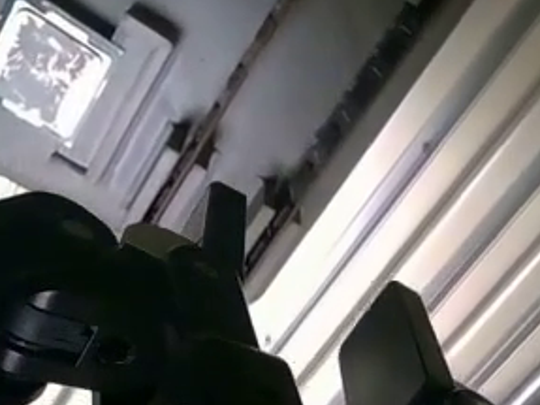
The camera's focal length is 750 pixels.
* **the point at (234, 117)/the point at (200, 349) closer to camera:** point at (200, 349)
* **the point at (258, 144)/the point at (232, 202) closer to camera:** point at (232, 202)
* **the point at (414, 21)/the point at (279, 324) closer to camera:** point at (414, 21)
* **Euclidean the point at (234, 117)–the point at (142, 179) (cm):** 3.8
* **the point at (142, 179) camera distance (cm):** 25.7
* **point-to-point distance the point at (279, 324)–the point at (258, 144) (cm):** 7.7
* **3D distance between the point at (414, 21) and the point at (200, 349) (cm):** 16.0
